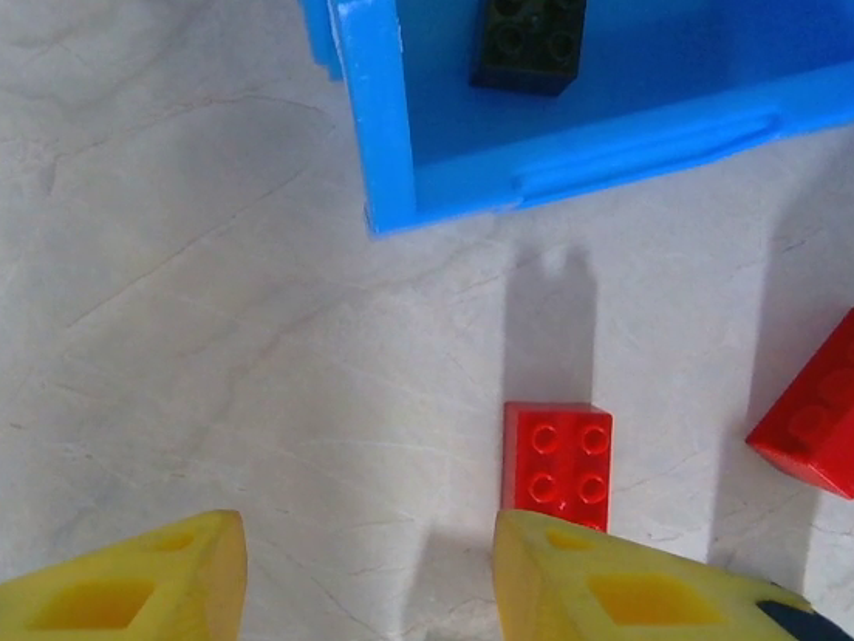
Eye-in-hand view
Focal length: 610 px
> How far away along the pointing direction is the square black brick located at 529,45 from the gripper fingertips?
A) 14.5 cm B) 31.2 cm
A
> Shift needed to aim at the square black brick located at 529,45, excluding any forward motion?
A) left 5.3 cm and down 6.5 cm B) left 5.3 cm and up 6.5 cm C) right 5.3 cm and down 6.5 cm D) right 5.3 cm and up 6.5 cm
D
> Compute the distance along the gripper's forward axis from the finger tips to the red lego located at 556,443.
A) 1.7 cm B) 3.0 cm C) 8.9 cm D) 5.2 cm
C
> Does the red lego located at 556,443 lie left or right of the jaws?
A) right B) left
A
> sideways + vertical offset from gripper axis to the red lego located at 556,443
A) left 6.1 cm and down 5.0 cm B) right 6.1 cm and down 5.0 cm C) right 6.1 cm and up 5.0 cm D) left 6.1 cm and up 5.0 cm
B
